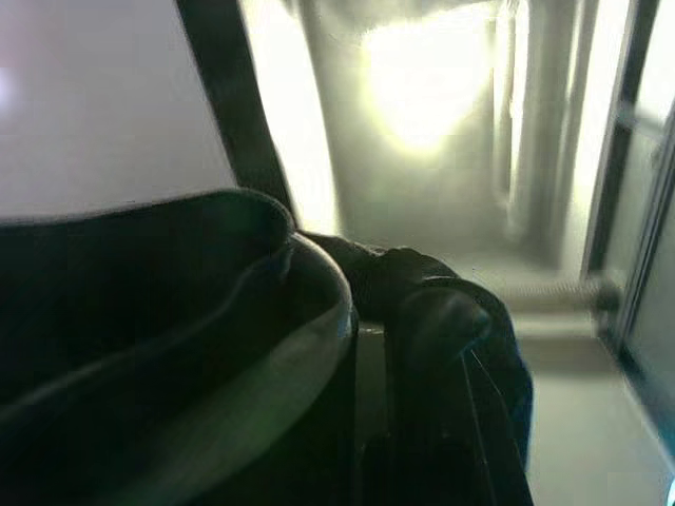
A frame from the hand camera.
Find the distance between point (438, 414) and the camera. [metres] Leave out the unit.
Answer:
0.066
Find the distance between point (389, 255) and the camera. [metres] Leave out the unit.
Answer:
0.115
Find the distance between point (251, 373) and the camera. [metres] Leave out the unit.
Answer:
0.082
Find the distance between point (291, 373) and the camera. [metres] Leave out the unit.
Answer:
0.079
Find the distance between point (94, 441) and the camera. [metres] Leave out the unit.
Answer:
0.076
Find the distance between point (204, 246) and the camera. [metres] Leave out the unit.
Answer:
0.119
